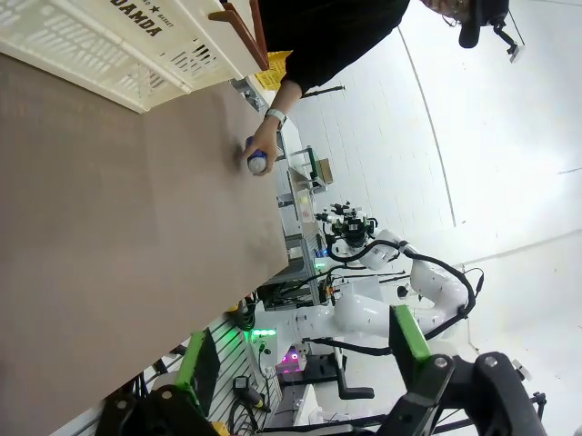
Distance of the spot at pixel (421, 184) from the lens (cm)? 409.1 cm.
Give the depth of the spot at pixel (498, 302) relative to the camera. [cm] 386.1 cm.
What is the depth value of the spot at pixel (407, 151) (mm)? 4095 mm.
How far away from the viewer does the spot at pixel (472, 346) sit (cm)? 394.5 cm.
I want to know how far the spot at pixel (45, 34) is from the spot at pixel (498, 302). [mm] 4960 mm.
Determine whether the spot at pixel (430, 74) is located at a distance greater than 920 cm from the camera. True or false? False.
